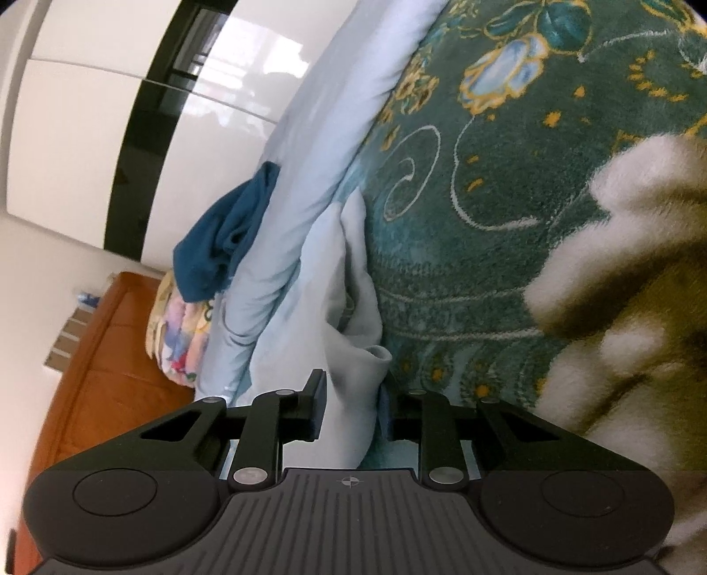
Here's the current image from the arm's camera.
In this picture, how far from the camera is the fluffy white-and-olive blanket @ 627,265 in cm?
7.1
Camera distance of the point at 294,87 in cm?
132.5
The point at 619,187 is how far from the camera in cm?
7.6
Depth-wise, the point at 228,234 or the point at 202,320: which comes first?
point at 228,234
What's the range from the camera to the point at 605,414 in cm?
6.6
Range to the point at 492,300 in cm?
12.2
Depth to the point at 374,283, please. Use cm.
21.9
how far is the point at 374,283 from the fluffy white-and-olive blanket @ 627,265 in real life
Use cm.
16.1
